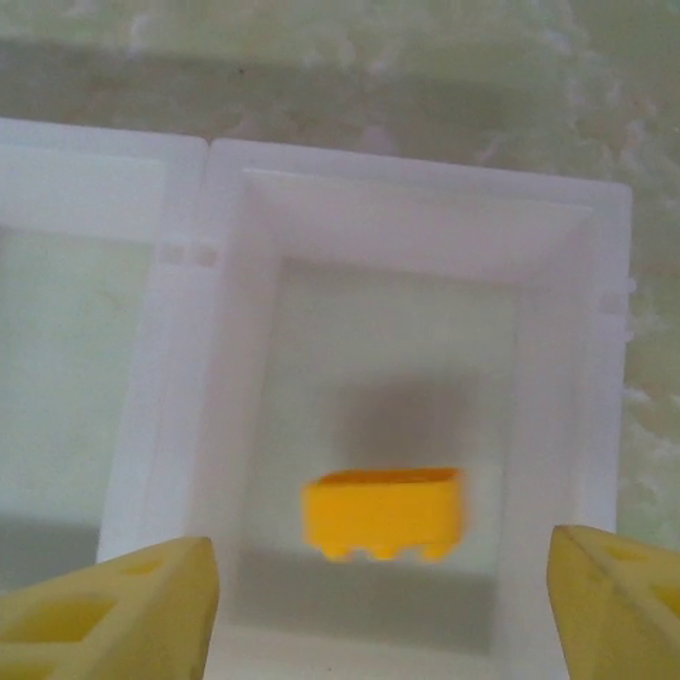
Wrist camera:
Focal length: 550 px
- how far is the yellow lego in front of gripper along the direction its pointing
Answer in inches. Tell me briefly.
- Around 2.5 in to go.
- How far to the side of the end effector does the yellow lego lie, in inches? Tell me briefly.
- For the yellow lego: 0.1 in to the right.
